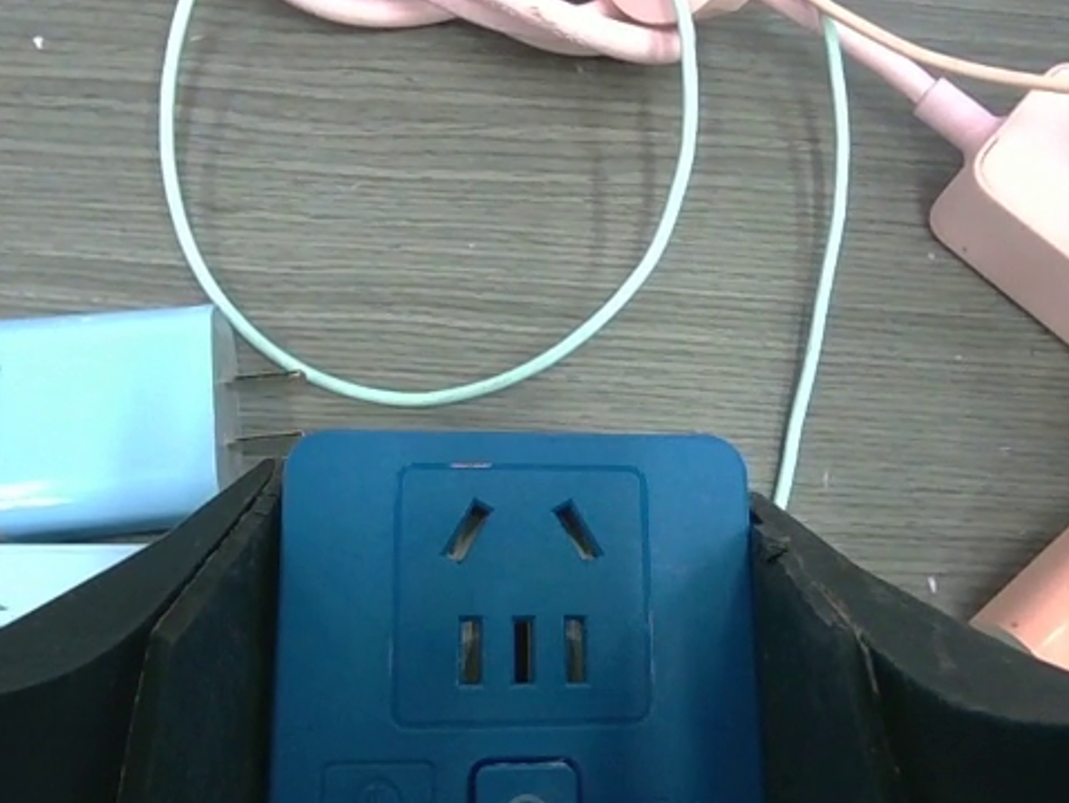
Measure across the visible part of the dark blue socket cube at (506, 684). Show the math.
Actual size: about 5.6 cm
Endpoints: (278, 684), (754, 684)
Size in pixels = 754 - 278 = 476 px
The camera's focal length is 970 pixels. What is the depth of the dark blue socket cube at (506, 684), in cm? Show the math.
Depth = focal length * actual size / size in pixels = 970 * 5.6 / 476 = 11.4 cm
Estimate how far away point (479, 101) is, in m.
0.23
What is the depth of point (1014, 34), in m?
0.25
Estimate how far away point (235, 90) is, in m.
0.23
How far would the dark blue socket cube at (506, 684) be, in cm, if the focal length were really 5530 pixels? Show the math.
Depth = focal length * actual size / size in pixels = 5530 * 5.6 / 476 = 65.1 cm
